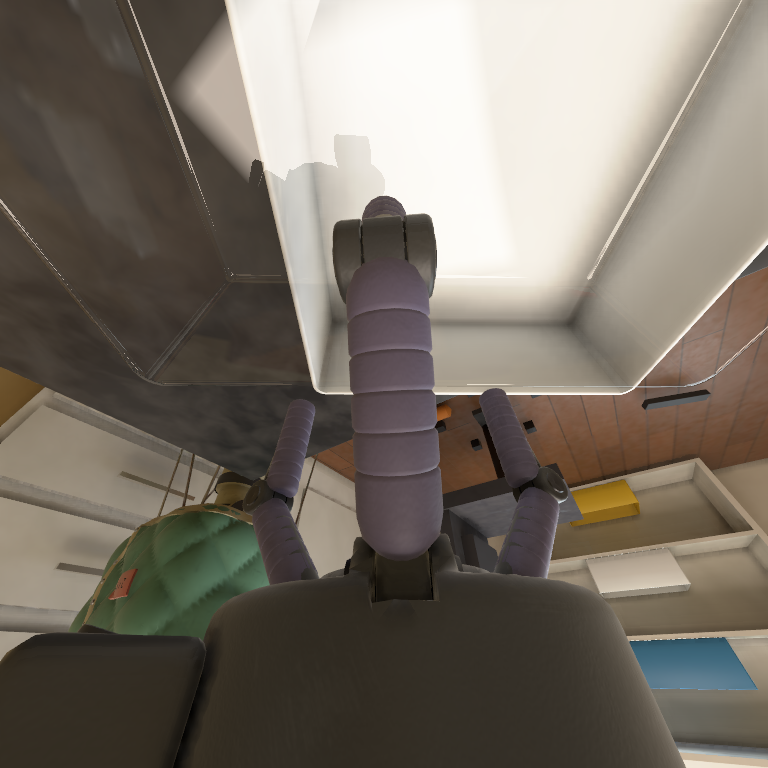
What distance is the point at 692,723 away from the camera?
1.489 m

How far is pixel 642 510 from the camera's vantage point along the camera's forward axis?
6.783ft

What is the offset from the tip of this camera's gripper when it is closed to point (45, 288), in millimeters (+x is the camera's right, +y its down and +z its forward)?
(-281, -66, 102)

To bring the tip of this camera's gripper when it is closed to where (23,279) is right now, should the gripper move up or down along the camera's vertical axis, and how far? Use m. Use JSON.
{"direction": "up", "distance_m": 0.072}

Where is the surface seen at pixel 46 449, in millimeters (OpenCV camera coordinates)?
(-1049, 204, 891)

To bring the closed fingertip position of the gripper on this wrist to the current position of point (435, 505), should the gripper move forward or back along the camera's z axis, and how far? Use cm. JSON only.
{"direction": "back", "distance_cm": 9.1}

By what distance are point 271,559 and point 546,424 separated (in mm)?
1850

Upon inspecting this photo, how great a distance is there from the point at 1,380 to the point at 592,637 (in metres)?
1.772

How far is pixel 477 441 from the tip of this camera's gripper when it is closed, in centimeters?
173.5

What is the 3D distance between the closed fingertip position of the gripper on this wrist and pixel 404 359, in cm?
9.2

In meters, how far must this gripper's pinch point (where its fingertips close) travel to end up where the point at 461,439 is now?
1.725

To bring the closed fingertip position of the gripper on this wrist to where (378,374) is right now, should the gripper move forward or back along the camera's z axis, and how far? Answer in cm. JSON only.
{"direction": "back", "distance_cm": 9.1}

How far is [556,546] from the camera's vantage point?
222.5cm

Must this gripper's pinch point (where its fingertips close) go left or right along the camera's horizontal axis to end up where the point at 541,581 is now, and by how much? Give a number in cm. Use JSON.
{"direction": "right", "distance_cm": 1.8}

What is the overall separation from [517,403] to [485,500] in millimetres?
636

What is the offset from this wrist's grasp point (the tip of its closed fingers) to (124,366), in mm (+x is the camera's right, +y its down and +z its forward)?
(-272, -6, 163)

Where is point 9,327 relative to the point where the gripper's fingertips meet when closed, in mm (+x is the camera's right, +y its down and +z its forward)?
(-344, -39, 128)

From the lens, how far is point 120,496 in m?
0.992

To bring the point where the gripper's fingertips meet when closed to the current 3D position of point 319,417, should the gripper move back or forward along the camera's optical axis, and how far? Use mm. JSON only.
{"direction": "forward", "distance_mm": 227}

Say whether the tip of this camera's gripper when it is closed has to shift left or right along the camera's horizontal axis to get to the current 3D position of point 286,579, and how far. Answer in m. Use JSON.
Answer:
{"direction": "left", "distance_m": 0.033}
